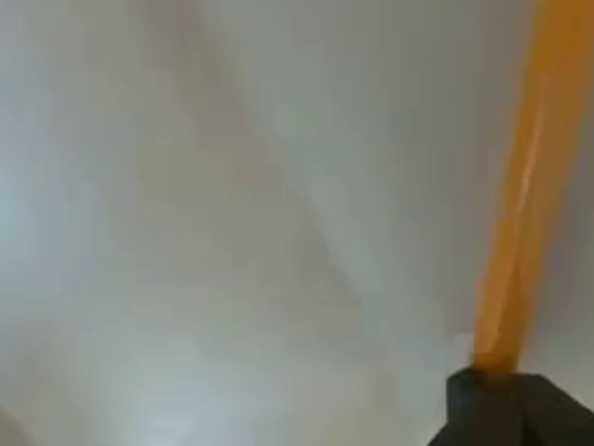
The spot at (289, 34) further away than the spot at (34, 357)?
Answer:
nope
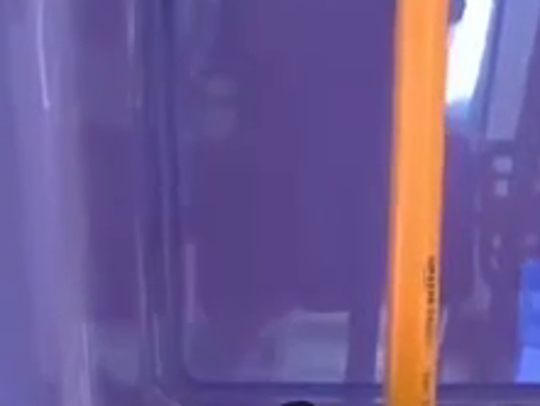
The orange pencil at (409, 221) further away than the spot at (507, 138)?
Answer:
nope
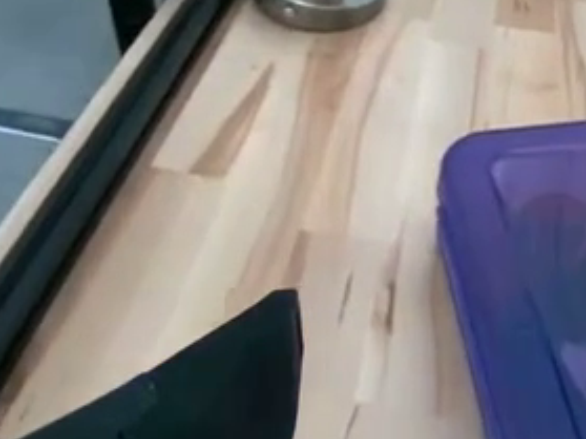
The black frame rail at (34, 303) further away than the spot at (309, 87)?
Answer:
nope
